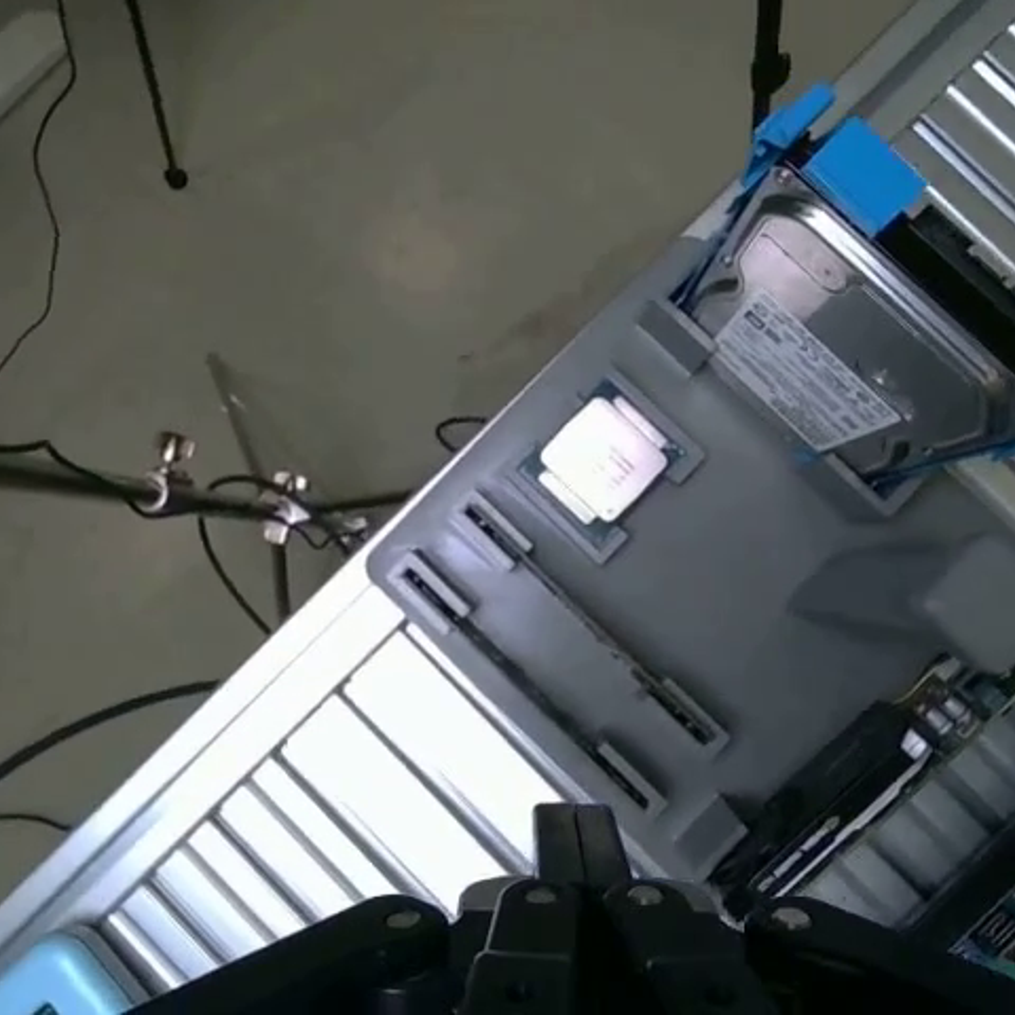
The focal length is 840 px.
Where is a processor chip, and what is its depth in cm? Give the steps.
Pixel: (605, 459)
Edges: (560, 501), (635, 426)
Size in the image = √((635 − 560)² + (501 − 426)²) = 106 px
Actual size ≈ 4.4 cm
Distance = focal length × actual size / size in the image = 840 × 4.4 / 106 = 34.9 cm
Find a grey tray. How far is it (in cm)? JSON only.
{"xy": [827, 571], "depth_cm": 34.4}
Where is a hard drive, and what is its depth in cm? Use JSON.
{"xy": [870, 349], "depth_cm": 24.5}
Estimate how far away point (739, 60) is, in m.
1.259
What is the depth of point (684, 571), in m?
0.357
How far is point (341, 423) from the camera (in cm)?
123.3
